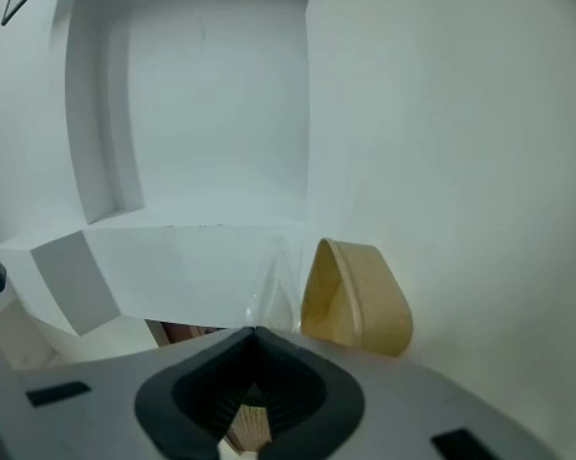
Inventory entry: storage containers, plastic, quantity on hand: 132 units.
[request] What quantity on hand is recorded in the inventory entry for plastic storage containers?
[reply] The recorded quantity on hand is 132 units.
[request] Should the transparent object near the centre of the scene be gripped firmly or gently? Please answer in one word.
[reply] Gently.
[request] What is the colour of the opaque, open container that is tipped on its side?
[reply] The container is yellowish tan.
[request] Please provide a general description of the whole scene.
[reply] The photo shows a pale interior with white walls and a recessed niche at the upper left. A yellowish open container lies on its side beside a transparent object, and dark gripper fingers are visible in the foreground at the bottom of the image.
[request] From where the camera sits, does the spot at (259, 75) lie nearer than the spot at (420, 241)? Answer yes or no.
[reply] no
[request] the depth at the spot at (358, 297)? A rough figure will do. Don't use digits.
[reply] one hundred eleven millimetres
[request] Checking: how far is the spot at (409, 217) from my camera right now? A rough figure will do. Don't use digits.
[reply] one hundred twenty-two millimetres
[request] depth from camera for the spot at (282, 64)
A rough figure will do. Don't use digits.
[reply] four hundred sixty millimetres
